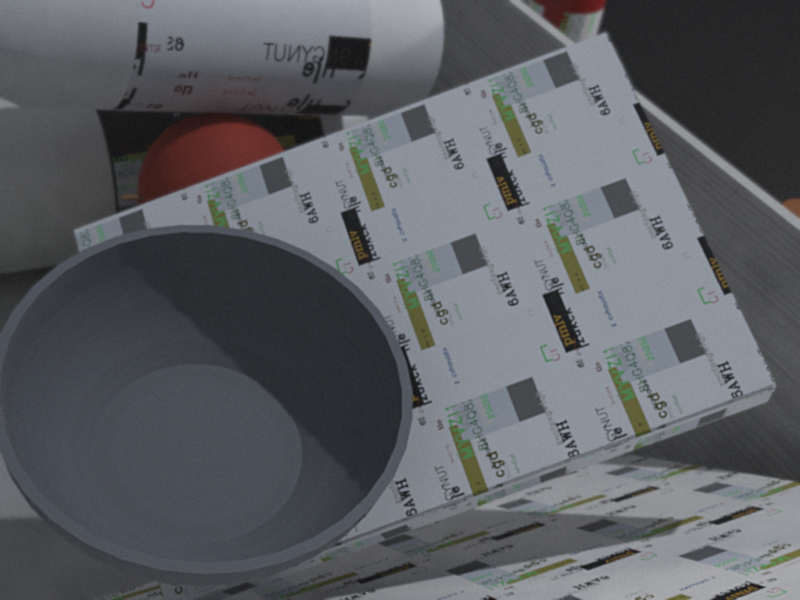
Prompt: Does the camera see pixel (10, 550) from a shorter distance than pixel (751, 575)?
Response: no

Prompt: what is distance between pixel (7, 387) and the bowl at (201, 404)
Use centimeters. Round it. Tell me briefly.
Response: The distance from pixel (7, 387) to the bowl at (201, 404) is 6 centimetres.

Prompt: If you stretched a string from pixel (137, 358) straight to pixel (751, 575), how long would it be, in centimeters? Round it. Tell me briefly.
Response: The segment joining pixel (137, 358) and pixel (751, 575) has a length of 19 centimetres.

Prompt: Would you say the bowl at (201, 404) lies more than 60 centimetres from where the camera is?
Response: no

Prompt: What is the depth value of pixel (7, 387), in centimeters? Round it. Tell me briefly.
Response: Pixel (7, 387) appears at a camera distance of 30 centimetres.

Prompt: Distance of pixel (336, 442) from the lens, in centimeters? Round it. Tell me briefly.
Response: The depth of pixel (336, 442) is 33 centimetres.

